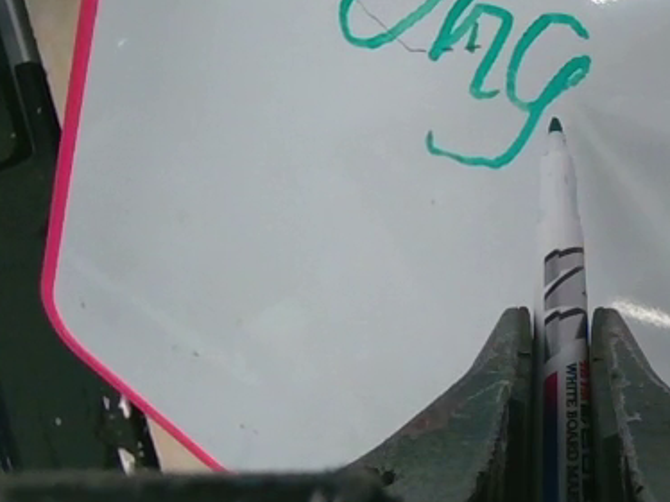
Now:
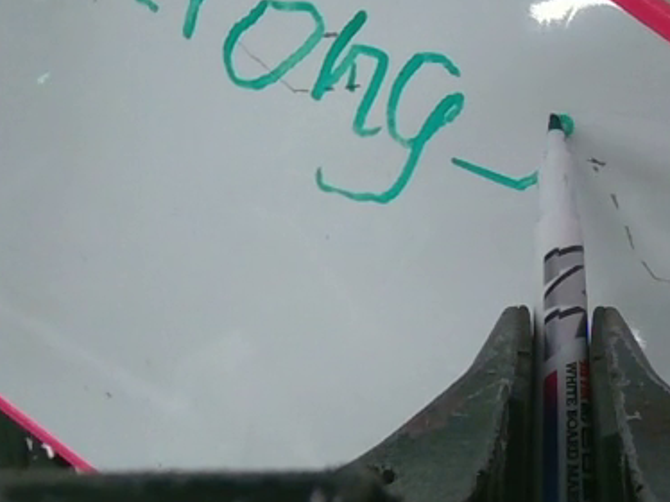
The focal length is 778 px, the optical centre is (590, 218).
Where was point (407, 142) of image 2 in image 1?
[526, 106]
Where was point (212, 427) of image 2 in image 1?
[296, 391]
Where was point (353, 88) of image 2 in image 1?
[473, 49]
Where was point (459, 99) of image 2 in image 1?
[585, 62]
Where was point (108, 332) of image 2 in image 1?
[197, 292]
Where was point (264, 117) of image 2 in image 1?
[377, 77]
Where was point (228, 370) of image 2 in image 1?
[318, 333]
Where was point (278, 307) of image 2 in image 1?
[376, 270]
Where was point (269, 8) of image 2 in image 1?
out of view
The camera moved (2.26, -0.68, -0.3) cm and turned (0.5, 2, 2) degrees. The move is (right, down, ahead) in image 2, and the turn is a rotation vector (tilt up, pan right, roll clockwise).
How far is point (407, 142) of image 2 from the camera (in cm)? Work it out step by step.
In image 1: (526, 106)
Lens distortion: small
Without the rotation = (526, 106) rotated by (-0.5, -2, -2) degrees = (495, 115)
Disparity in x = 495 - 407 = 88 px
Pixels from centre = 495 - 590 = -95 px
Depth = (focal length * move right - pixels from centre * move ahead) / disparity = (778 * 2.26 - (-95) * (-0.3)) / 88 = (1758.28 - 28.5) / 88 = 1729.78 / 88 = 19.7 cm
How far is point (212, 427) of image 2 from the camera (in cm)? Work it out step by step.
In image 1: (296, 391)
Lens distortion: small
Without the rotation = (296, 391) rotated by (-0.5, -2, -2) degrees = (270, 411)
Disparity in x = 270 - 212 = 58 px
Pixels from centre = 270 - 590 = -320 px
Depth = (focal length * move right - pixels from centre * move ahead) / disparity = (778 * 2.26 - (-320) * (-0.3)) / 58 = (1758.28 - 96) / 58 = 1662.28 / 58 = 28.7 cm
